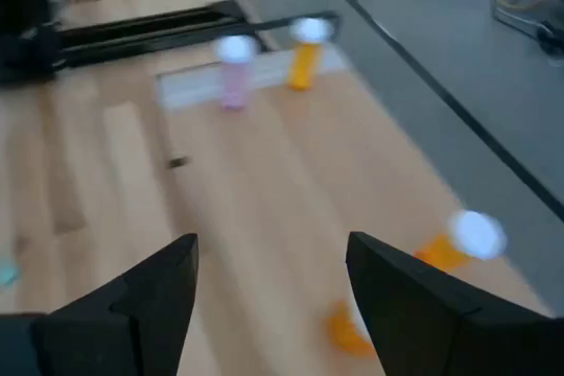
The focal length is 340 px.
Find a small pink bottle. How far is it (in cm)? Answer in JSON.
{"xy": [236, 47], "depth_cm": 26.4}
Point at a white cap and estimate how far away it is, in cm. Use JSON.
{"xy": [478, 235], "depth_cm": 19.0}
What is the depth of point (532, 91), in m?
1.937
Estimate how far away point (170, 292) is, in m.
0.076
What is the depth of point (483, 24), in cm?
226.5
